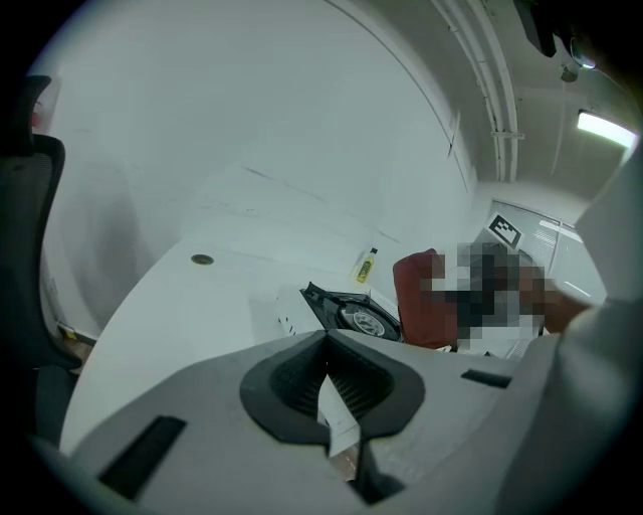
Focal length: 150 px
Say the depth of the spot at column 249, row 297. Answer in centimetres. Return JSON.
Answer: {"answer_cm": 34.6}
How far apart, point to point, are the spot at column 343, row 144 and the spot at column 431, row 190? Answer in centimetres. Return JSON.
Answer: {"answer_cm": 89.5}
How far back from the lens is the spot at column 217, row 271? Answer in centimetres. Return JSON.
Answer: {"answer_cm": 38.2}
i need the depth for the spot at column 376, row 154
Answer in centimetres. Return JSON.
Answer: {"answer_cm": 66.1}
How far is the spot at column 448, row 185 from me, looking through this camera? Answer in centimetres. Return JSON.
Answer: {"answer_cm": 113.7}
